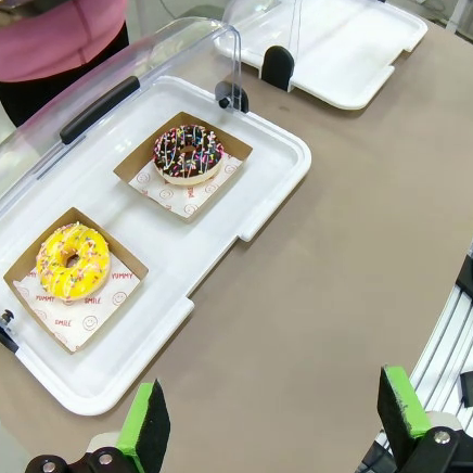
Q: right or left: to end up in the horizontal centre of the frame, which way does the yellow donut at (69,283) move?
Options: left | right
A: right
Q: Getting the chocolate donut at (188,153) to the yellow donut at (69,283) means moving it which way on screen, right or left?
Options: right | left
A: left
Q: Is the chocolate donut at (188,153) broader than 5 centimetres?
Options: No | Yes
A: Yes
Q: Given that the white tray at (178,251) won't move, must the yellow donut at (69,283) go left or right to reach it?
Options: right | left
A: right
Q: To get the chocolate donut at (188,153) to the yellow donut at (69,283), which way does it have to go in the frame: down or up?
Options: up | down
A: down
Q: If the robot picked up the chocolate donut at (188,153), which way would it have to carry it in the image to reach the white tray at (178,251), down or up?
Options: down | up
A: down
